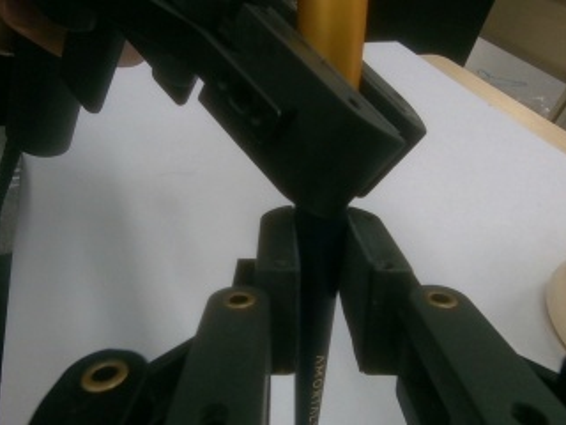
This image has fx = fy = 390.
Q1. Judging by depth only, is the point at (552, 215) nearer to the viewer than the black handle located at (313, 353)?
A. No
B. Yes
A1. A

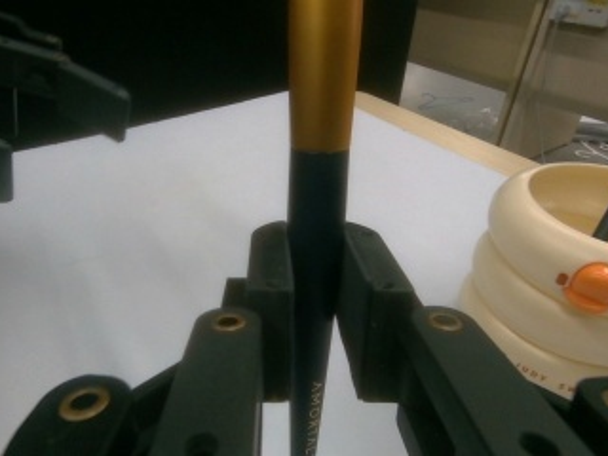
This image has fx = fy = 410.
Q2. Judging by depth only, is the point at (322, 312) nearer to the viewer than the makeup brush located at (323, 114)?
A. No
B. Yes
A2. A

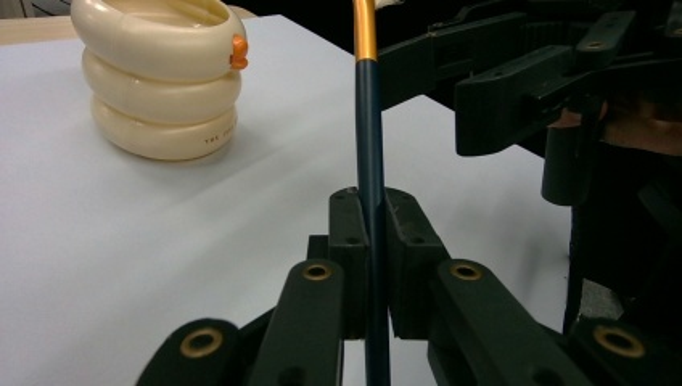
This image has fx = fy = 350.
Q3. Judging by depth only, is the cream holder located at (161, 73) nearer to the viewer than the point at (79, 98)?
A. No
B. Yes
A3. B

